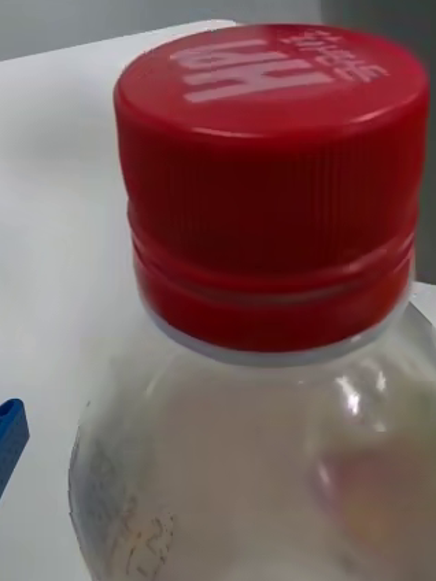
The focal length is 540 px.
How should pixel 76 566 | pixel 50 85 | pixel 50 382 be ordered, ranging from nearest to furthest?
1. pixel 76 566
2. pixel 50 382
3. pixel 50 85

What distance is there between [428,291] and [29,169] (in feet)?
1.144

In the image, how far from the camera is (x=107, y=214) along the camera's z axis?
41.4 cm

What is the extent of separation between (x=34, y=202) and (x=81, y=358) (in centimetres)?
18.3

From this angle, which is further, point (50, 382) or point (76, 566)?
point (50, 382)

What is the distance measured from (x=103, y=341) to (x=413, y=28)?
22.8 centimetres

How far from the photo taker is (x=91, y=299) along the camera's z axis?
343 mm

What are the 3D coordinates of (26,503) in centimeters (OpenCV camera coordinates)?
(-8.4, 9.4, 24.5)

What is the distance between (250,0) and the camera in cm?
164.1

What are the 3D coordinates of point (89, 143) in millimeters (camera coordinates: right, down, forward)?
(-122, -140, 506)

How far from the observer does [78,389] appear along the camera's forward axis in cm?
29.0

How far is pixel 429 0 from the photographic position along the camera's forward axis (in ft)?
0.720

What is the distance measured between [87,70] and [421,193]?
1.679ft

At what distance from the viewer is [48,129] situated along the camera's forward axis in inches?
21.11

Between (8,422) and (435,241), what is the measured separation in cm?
25.4

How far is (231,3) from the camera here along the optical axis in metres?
1.620

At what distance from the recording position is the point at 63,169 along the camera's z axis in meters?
0.472

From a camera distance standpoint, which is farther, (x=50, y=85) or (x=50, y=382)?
(x=50, y=85)

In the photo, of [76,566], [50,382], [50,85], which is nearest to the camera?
[76,566]

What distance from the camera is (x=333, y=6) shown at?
0.871ft

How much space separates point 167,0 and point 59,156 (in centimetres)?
126.8

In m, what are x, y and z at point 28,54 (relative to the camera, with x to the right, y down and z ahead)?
(-0.524, -0.652, 1.446)
